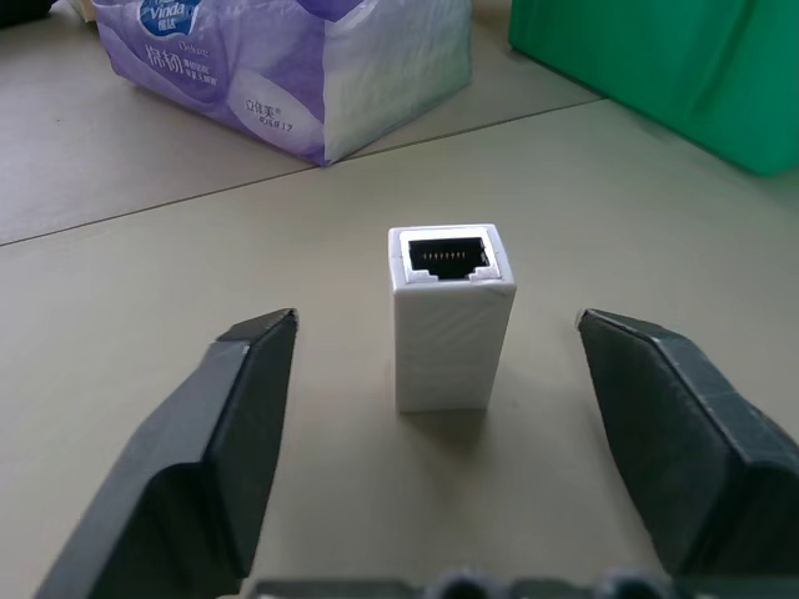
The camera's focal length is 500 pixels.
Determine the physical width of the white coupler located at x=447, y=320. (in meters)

Looks like 0.020 meters.

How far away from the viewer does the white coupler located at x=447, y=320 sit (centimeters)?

It's about 8.6 centimeters away.

